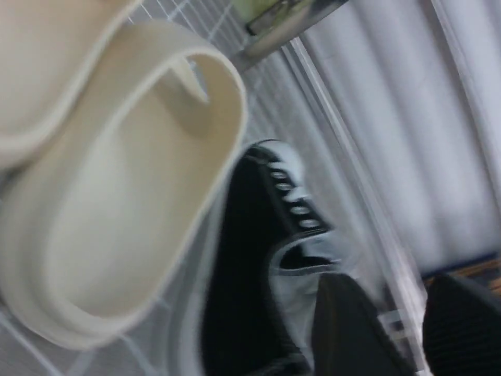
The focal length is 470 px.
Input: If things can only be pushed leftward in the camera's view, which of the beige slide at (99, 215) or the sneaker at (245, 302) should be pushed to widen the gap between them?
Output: the beige slide
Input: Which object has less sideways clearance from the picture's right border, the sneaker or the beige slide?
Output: the sneaker
